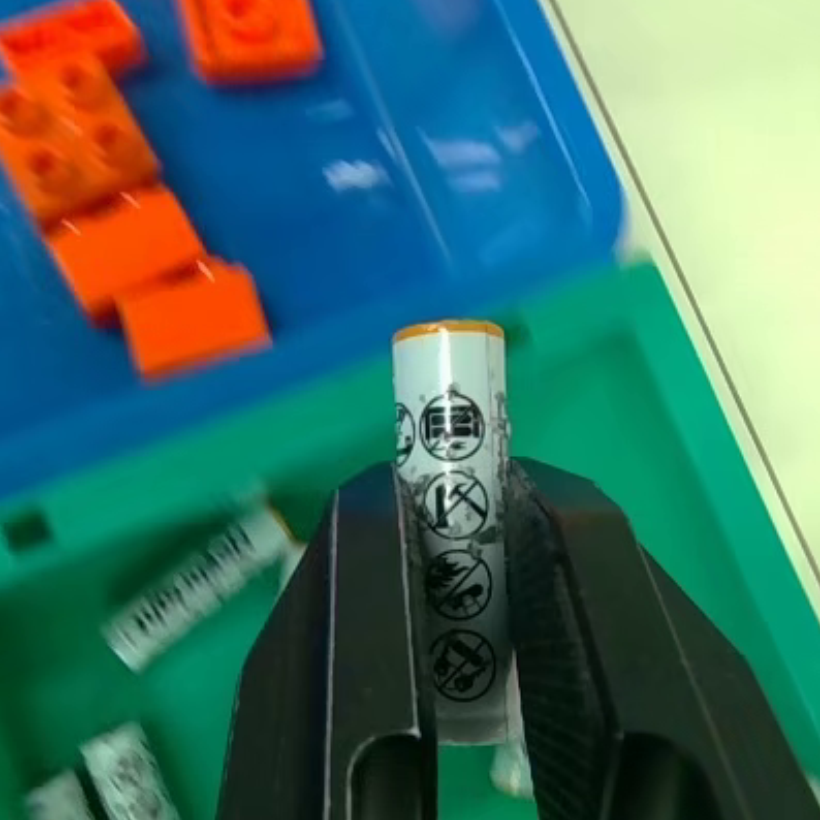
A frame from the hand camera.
Question: Okay, and how long is the battery located at column 253, row 542? Use cm. Roughly is fine. Spell it out.
Answer: five centimetres

Question: Work out which of the orange toy brick located at column 248, row 21 and the battery located at column 253, row 542 is closer to the camera.
Answer: the battery

